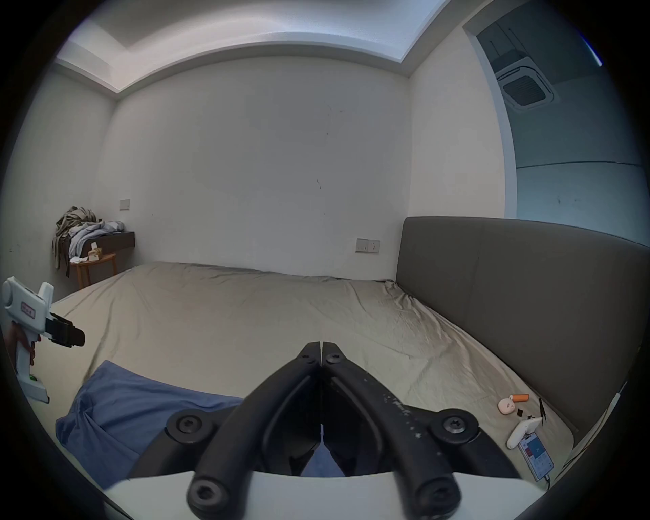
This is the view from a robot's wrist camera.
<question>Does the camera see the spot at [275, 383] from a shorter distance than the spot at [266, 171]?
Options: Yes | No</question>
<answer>Yes</answer>
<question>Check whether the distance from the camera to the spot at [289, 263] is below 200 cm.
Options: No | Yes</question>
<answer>Yes</answer>
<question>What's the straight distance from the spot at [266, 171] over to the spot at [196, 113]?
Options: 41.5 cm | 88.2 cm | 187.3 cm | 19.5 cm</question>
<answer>88.2 cm</answer>
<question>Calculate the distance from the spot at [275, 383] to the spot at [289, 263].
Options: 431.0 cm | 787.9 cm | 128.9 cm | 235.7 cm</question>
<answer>128.9 cm</answer>
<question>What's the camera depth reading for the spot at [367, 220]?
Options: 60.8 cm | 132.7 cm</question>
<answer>132.7 cm</answer>
